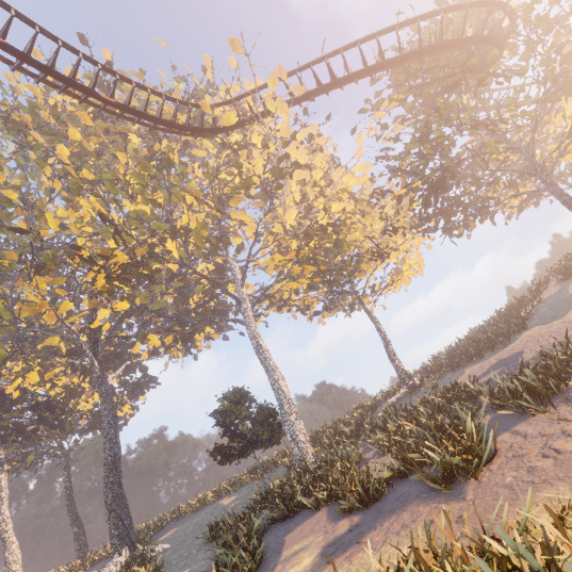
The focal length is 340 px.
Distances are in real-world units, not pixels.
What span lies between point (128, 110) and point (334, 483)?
19.7 meters

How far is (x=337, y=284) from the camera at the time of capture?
1074 inches

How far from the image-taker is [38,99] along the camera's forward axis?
100ft

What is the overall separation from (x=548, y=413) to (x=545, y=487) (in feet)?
10.3

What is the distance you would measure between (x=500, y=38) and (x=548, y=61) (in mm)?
2524

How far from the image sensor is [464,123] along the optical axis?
57.4ft

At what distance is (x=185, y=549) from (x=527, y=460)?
18945 mm

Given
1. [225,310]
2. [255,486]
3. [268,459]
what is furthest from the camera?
[225,310]

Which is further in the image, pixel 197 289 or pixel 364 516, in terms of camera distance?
pixel 197 289

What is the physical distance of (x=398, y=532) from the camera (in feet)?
25.4

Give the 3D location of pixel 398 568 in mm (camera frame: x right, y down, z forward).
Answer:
(1785, 4475, 5532)

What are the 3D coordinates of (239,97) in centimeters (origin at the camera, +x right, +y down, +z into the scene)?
(-291, -1161, 2069)

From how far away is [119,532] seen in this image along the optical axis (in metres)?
22.0

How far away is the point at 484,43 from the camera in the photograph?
16123mm

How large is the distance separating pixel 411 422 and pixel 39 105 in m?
37.4

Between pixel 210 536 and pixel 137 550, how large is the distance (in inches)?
294

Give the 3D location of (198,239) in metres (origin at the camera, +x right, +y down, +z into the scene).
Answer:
(-5.55, -2.99, 21.41)

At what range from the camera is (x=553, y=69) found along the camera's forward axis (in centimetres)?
1630

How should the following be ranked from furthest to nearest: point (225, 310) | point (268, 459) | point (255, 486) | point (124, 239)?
1. point (225, 310)
2. point (268, 459)
3. point (255, 486)
4. point (124, 239)

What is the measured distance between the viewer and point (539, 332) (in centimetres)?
1959

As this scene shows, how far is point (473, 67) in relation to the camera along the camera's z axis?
19.4 metres

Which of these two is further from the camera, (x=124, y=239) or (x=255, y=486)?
(x=255, y=486)

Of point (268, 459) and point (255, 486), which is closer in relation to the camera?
point (255, 486)
